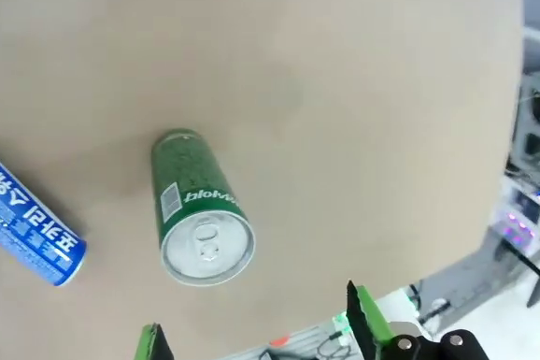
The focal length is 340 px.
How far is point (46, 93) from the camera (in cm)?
22.0
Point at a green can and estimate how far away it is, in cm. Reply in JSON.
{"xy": [199, 211], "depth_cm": 16.8}
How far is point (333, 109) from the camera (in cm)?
29.5
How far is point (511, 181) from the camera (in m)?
1.969
